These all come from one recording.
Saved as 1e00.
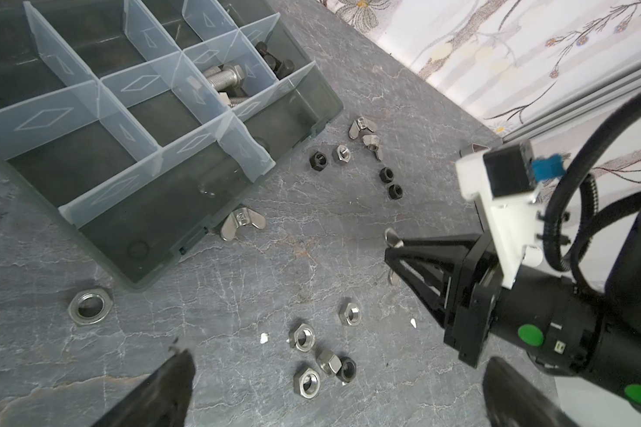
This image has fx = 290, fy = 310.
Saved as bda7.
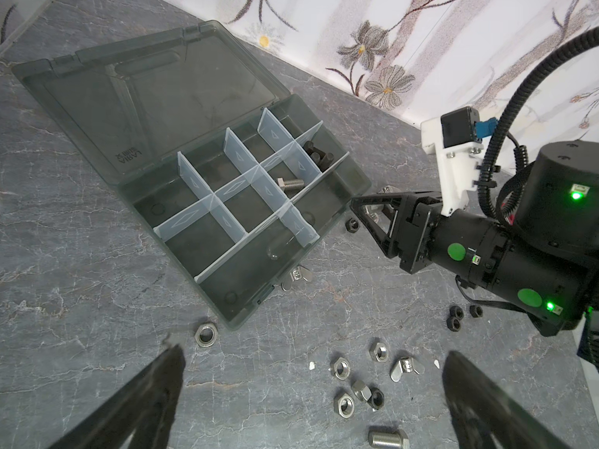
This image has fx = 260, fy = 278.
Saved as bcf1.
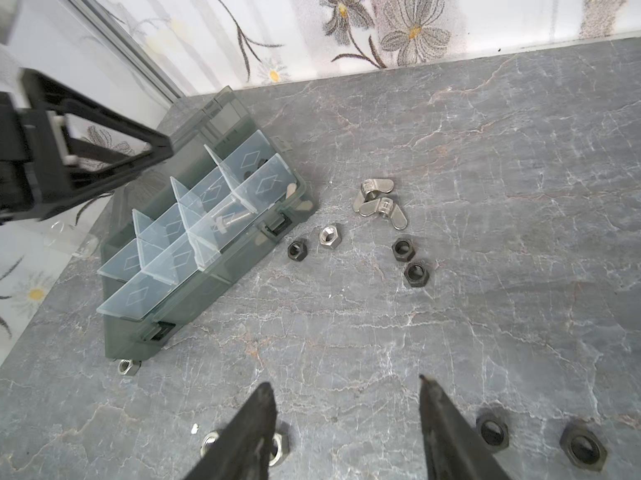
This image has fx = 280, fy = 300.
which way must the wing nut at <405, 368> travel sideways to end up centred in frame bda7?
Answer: left
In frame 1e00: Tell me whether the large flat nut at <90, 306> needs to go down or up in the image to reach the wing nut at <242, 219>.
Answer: up
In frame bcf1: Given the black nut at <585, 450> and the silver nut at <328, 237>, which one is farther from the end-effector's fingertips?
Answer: silver nut
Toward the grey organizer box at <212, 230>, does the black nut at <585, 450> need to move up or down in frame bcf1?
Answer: up
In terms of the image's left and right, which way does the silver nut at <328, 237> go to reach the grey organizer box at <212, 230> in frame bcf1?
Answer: left
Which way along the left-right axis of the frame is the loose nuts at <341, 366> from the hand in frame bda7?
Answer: right
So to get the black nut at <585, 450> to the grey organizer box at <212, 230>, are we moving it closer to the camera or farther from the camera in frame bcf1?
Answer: farther
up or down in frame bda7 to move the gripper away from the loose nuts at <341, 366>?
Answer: up
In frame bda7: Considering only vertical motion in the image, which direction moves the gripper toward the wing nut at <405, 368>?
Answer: down
